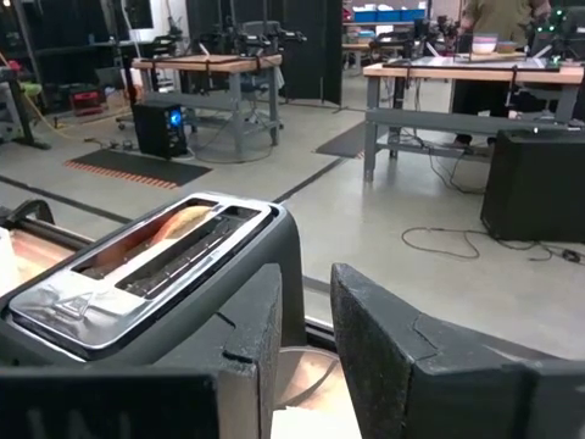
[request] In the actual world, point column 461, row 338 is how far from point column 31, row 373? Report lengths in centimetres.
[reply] Approximately 6.0 cm
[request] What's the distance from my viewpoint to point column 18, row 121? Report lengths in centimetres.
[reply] Approximately 396.6 cm
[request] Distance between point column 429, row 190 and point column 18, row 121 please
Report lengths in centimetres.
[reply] Approximately 404.9 cm
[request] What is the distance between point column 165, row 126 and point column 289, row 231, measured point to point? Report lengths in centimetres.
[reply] Approximately 329.1 cm
